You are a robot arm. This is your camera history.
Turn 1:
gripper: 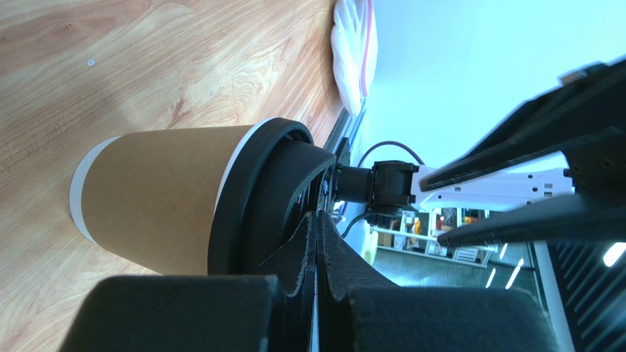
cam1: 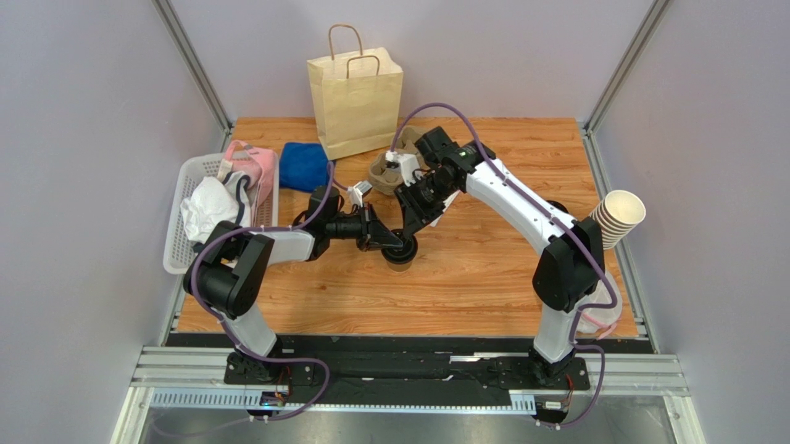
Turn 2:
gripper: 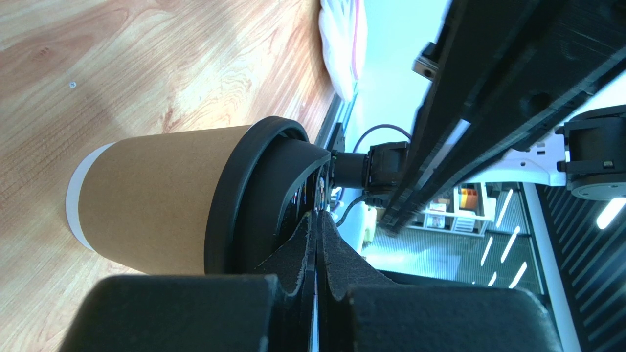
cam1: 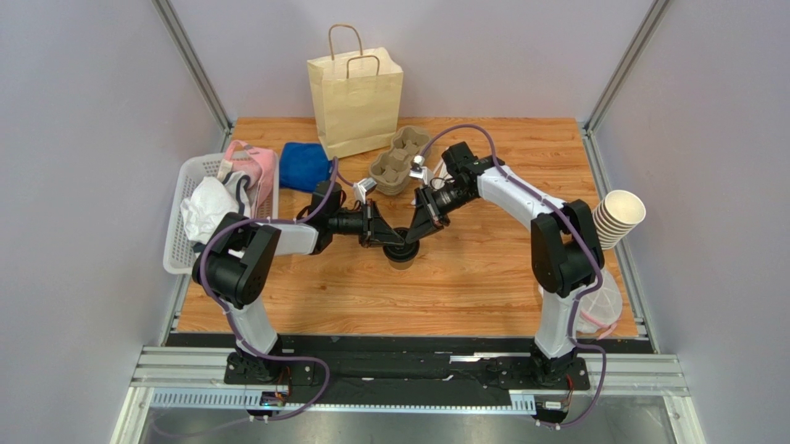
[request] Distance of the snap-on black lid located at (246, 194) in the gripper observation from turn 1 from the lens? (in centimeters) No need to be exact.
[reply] about 11 centimeters
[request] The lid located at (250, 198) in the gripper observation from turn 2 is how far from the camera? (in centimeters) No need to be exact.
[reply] about 11 centimeters
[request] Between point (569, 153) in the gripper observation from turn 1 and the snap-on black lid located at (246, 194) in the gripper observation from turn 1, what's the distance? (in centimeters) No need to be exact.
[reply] about 16 centimeters
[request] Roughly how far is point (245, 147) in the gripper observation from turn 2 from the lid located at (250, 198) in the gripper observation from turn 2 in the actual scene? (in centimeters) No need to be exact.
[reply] about 2 centimeters
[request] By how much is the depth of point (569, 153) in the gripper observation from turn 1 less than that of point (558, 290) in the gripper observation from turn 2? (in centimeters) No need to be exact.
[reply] 316 centimeters
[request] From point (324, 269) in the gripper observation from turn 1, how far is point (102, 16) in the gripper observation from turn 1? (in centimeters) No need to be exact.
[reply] about 16 centimeters
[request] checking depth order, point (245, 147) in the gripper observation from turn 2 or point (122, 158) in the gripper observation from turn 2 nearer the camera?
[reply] point (245, 147) in the gripper observation from turn 2
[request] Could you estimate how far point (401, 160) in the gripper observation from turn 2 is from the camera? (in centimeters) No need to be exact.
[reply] about 49 centimeters
